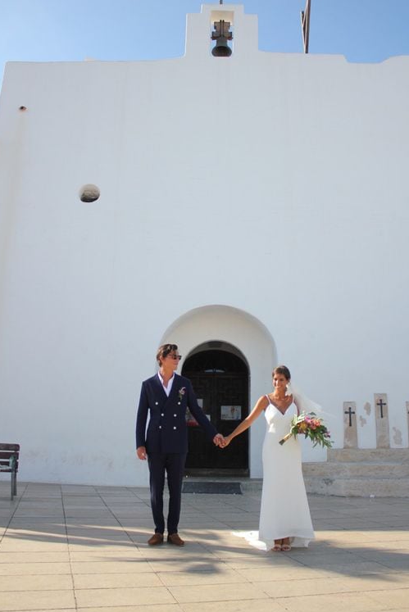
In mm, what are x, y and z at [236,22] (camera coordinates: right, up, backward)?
(739, 6523, -12045)

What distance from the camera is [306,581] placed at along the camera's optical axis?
3518 millimetres

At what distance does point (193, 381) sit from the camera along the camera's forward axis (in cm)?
1188

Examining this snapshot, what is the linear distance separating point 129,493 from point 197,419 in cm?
410

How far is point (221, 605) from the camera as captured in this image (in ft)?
9.87

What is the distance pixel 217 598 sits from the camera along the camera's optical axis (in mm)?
3128

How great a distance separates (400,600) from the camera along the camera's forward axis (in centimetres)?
309

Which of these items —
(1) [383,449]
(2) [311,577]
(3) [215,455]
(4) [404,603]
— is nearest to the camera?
(4) [404,603]

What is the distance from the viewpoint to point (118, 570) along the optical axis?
3.74 meters

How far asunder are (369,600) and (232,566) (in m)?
1.15

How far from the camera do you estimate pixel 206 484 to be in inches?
356

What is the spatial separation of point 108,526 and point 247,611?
303 cm

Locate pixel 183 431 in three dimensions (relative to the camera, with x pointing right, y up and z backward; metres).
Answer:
(-0.20, -1.18, -4.91)

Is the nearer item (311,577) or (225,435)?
(311,577)

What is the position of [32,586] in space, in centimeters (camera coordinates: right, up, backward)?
(-108, -176, -329)

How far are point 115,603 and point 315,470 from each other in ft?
22.2

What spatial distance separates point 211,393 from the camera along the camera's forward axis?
11762 mm

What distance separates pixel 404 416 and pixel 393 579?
6793mm

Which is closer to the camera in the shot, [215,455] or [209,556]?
[209,556]

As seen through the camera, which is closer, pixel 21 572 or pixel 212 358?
pixel 21 572

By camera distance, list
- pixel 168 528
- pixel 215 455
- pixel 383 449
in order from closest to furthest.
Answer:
1. pixel 168 528
2. pixel 383 449
3. pixel 215 455

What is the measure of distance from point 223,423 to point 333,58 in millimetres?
8597

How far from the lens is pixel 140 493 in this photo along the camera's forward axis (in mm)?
8445
